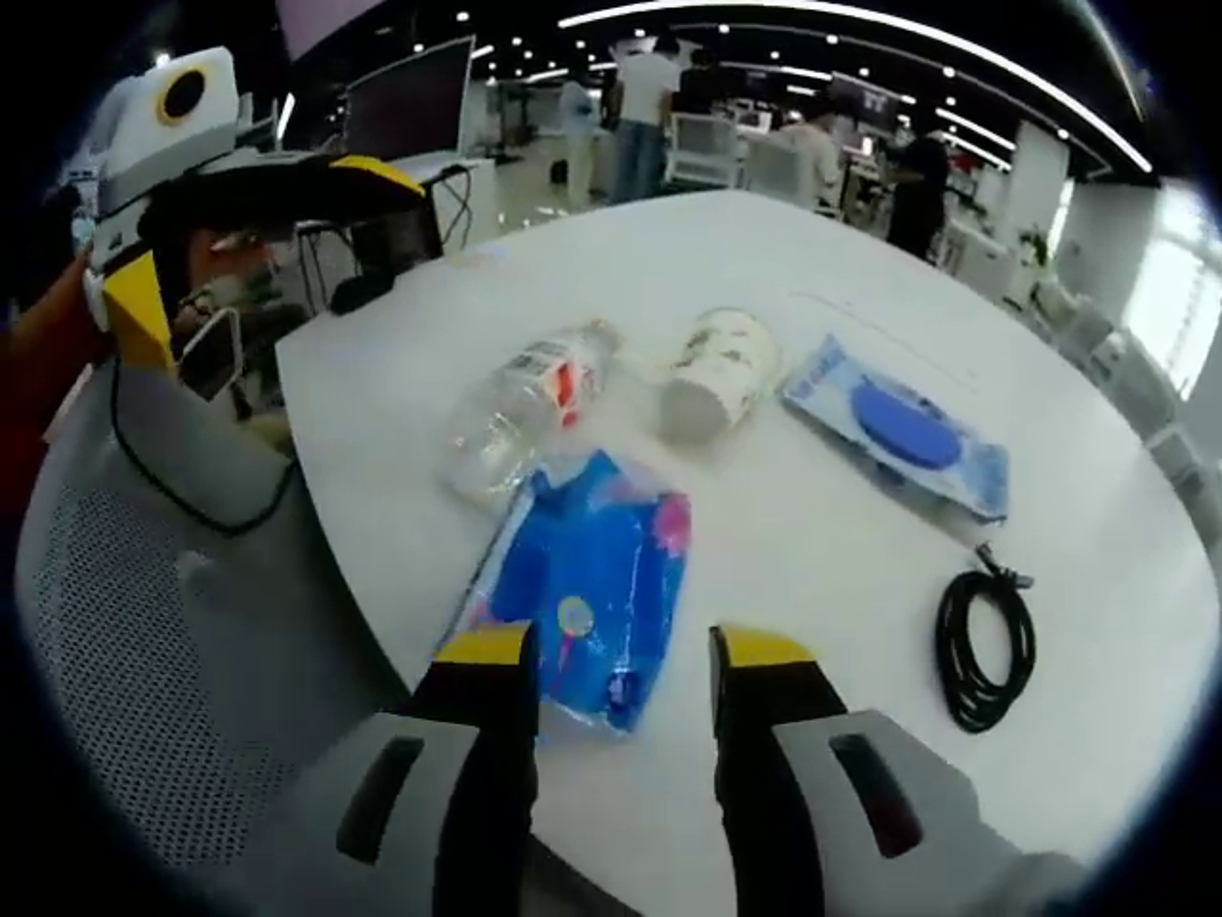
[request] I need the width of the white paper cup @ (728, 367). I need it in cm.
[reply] 6 cm.
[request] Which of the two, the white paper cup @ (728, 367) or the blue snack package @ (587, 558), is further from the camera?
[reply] The white paper cup.
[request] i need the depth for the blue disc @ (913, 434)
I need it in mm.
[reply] 261 mm.
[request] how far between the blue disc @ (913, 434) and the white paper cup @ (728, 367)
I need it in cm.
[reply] 17 cm.
